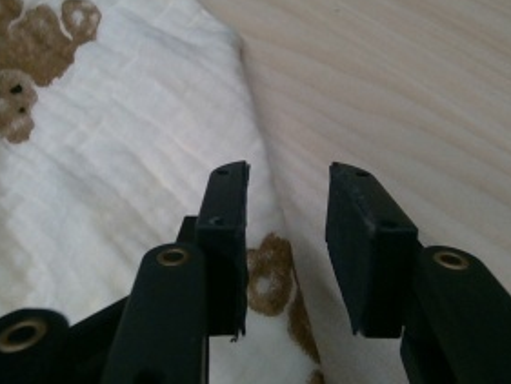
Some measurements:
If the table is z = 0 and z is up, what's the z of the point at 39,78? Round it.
Its height is 0 cm.
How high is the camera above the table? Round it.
It's 13 cm up.
